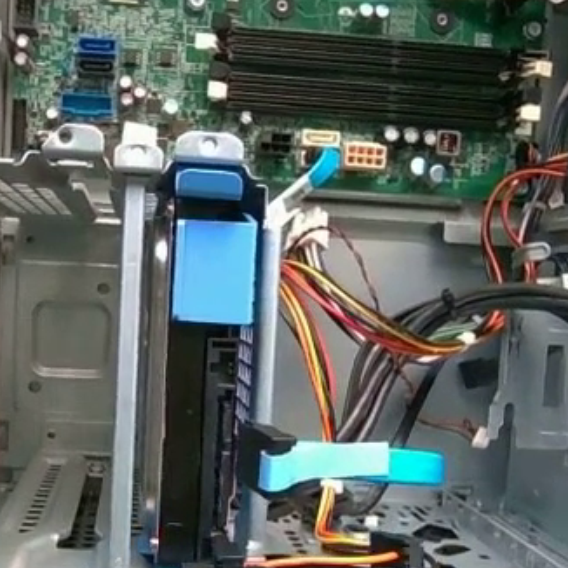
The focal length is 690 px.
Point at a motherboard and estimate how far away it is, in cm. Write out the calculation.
Location: (284, 28)
Endpoints: (12, 26), (537, 58)
Size in pixels = √((537 - 12)² + (58 - 26)²) = 526 px
Physical size ≈ 23.8 cm
Depth = focal length × physical size / size in pixels = 690 × 23.8 / 526 = 31.2 cm
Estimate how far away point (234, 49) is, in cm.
31.2
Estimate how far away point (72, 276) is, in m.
0.335
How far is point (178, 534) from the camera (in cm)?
18.8
